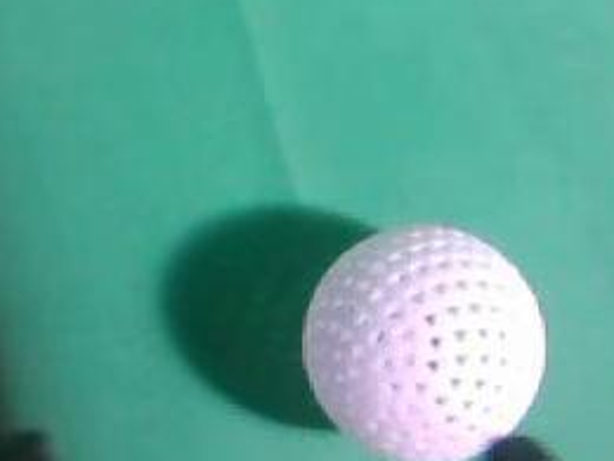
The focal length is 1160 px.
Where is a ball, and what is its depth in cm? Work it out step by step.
Location: (428, 343)
Edge pixels: (303, 346), (544, 346)
Apparent span = 544 - 303 = 241 px
Actual span ≈ 4.0 cm
Depth = focal length · actual span / apparent span = 1160 · 4.0 / 241 = 19.3 cm
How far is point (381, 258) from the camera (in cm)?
19.3
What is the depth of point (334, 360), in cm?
18.9
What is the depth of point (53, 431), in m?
0.214
